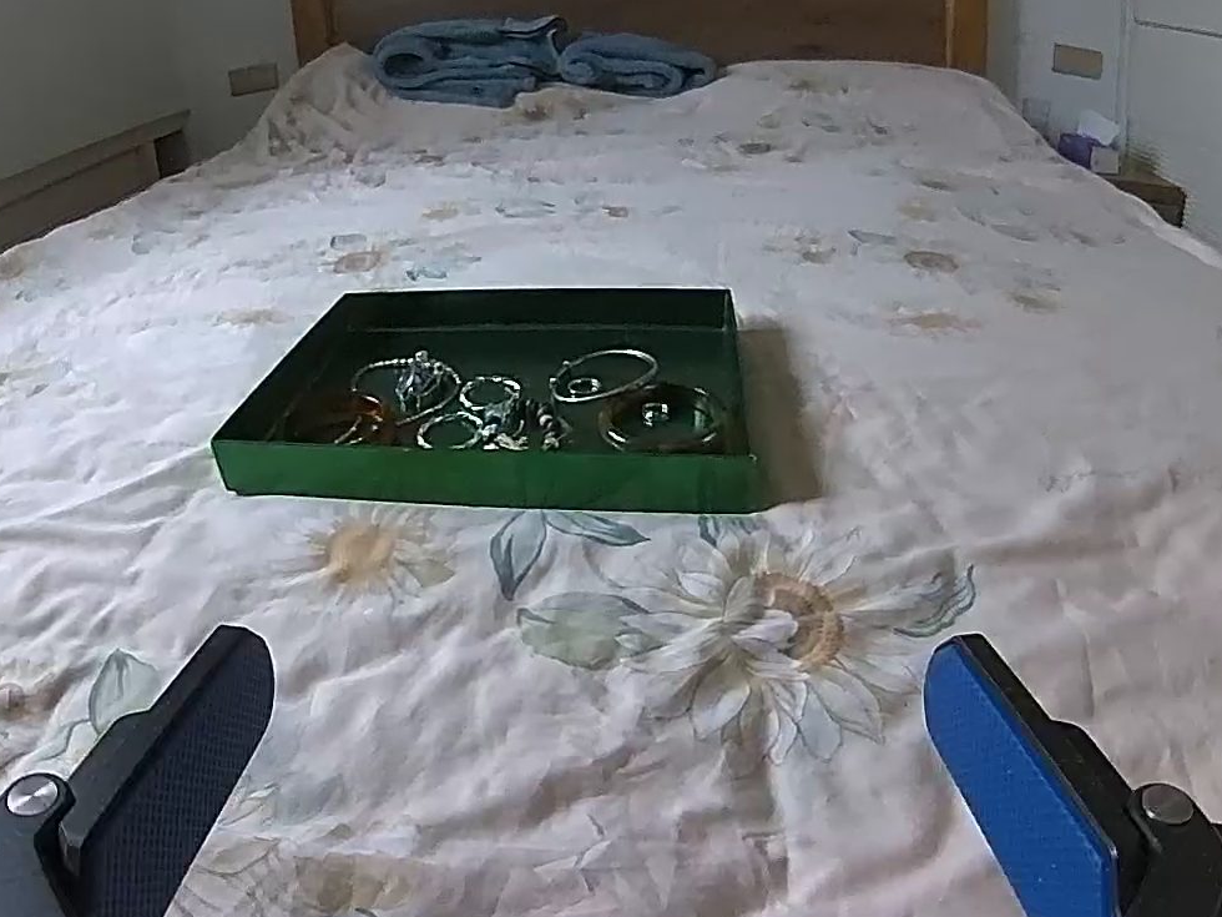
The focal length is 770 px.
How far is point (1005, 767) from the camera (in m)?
0.08
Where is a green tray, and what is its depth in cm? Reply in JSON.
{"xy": [481, 332], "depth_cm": 58.2}
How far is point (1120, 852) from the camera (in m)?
0.05
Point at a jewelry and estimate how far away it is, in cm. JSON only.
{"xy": [571, 388], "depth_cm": 49.8}
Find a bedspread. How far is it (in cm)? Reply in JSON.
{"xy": [599, 856], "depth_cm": 22.2}
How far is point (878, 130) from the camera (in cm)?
132.5
